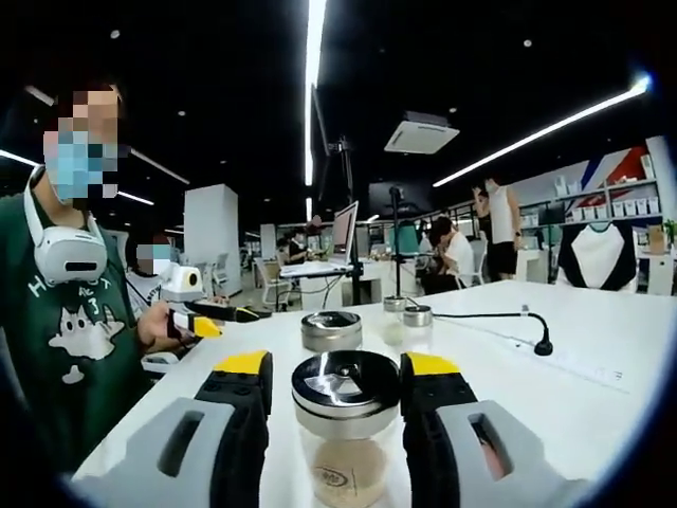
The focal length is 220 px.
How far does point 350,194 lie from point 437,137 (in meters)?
2.562

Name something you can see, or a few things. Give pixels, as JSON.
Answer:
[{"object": "seasoning bottle", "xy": [344, 466]}, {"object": "white table", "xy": [592, 413]}]

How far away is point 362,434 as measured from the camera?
7.1cm

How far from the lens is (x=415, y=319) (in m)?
0.300

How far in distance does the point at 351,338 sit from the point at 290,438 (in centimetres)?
12.8

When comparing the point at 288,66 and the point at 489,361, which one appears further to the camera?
the point at 288,66

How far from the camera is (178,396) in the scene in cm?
19.6

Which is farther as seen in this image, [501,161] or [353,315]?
[501,161]

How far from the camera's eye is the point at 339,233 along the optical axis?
3.303 ft

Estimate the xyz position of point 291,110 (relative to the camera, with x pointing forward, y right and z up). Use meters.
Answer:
(2.328, -0.548, 1.775)

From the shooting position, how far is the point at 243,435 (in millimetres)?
41

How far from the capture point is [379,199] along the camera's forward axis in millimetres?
2125

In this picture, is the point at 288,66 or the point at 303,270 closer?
the point at 303,270

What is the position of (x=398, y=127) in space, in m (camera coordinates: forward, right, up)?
(2.462, 0.798, 1.618)

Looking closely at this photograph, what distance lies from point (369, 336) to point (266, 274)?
219.8 cm

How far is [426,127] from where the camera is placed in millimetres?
2414

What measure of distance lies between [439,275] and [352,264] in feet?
5.206

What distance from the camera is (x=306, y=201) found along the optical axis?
220.06 inches
